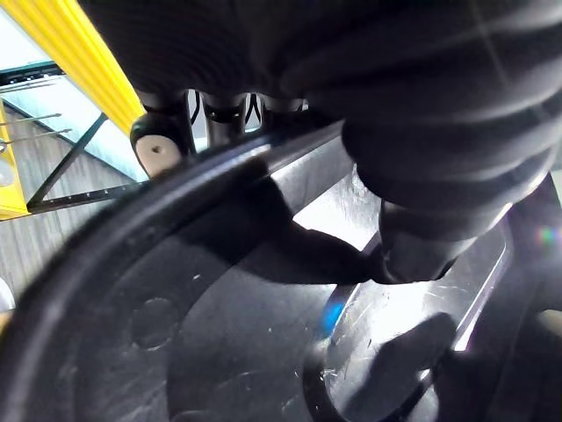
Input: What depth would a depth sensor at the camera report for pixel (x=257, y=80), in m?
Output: That's 0.070m.
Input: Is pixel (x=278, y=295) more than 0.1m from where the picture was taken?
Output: No.
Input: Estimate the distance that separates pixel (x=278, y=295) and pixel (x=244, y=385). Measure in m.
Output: 0.029m or so.
